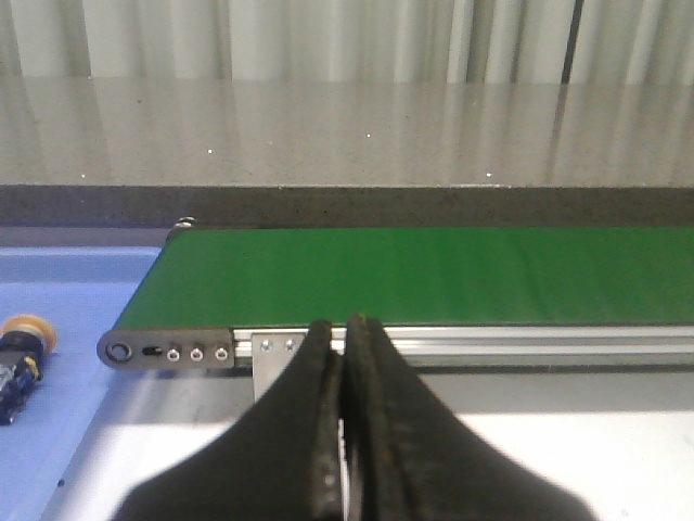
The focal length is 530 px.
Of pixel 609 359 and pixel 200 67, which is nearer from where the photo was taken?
pixel 609 359

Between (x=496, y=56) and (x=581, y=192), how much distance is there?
675 millimetres

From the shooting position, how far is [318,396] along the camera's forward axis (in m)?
0.081

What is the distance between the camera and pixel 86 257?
51.4cm

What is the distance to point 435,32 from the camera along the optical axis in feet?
3.597

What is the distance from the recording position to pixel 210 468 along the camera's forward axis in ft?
0.201

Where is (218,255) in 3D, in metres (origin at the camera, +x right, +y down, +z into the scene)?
(-0.103, 0.015, 0.424)

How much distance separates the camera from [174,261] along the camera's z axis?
1.365ft

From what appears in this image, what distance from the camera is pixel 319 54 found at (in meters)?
1.098

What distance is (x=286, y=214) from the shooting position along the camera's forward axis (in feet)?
1.691

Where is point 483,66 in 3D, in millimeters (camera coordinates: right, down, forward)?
(284, -356, 1123)

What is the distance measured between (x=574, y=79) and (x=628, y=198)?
27.43 inches

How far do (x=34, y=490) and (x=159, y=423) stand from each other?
0.089 meters

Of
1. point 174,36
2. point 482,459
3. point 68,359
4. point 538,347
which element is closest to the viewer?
point 482,459

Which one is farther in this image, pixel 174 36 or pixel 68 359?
pixel 174 36

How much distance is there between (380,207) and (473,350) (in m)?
0.205

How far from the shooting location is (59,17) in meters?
1.057

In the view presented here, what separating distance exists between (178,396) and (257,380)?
2.90 inches

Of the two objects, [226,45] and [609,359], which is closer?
[609,359]

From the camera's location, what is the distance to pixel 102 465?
32.6 cm

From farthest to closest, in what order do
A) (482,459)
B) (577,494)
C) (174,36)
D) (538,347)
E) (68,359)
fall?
(174,36) → (68,359) → (538,347) → (577,494) → (482,459)

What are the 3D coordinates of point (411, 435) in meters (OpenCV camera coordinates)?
(0.008, 0.026, 0.069)

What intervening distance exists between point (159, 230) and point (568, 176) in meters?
0.408
